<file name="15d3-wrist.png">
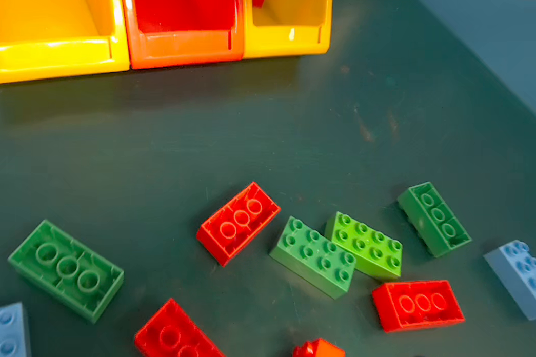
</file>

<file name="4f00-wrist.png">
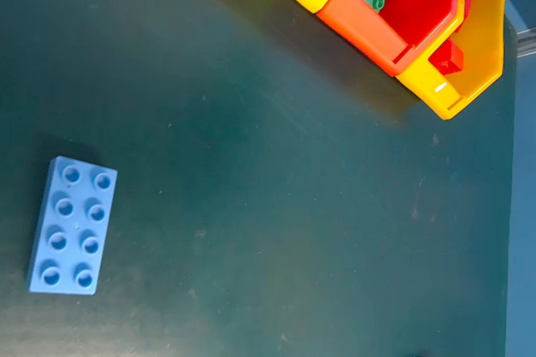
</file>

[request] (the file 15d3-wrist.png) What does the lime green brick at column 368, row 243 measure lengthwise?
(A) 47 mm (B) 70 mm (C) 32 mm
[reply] B
